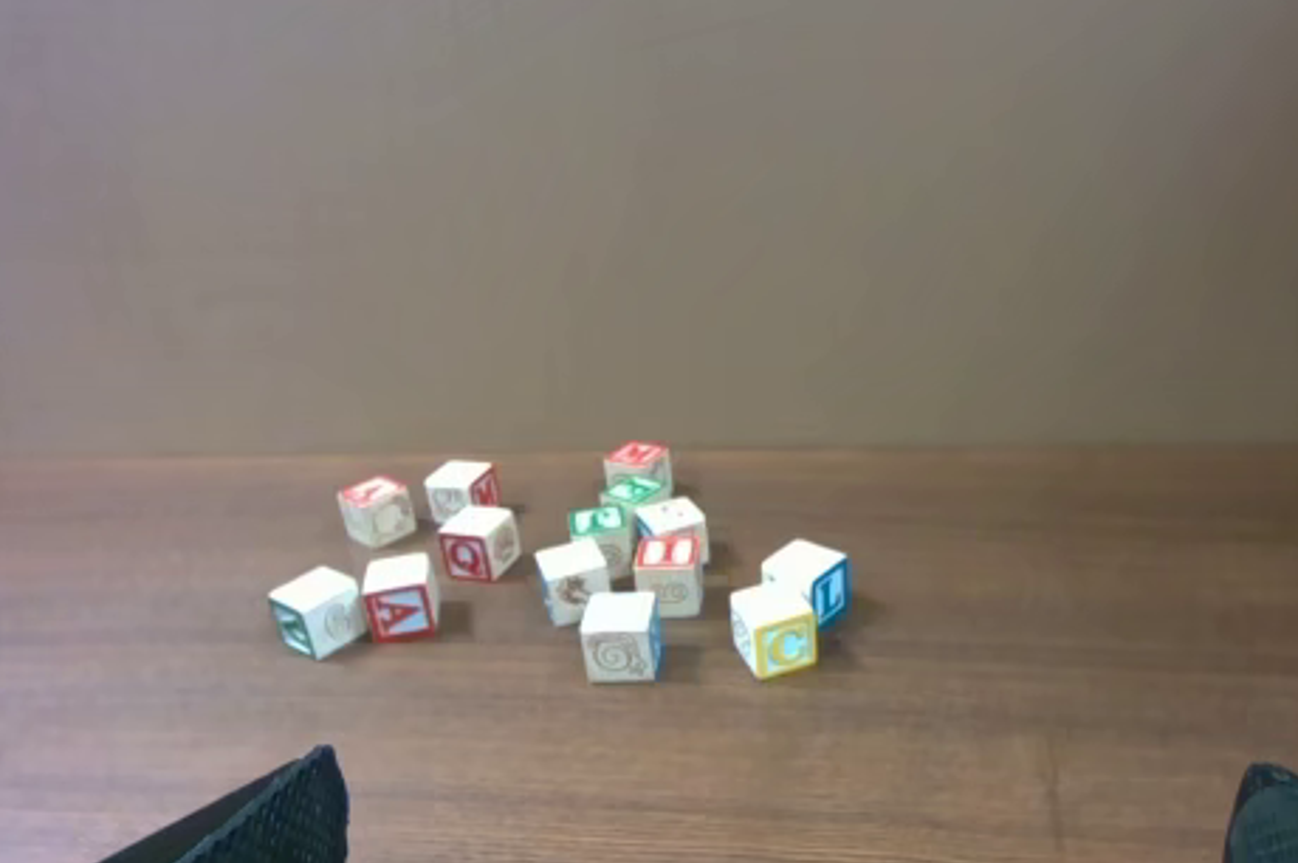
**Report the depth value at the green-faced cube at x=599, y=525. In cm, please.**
48 centimeters

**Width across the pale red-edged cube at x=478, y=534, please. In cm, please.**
4 centimeters

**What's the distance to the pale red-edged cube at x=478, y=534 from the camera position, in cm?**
49 centimeters

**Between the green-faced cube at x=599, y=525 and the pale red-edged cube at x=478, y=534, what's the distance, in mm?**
66 millimeters

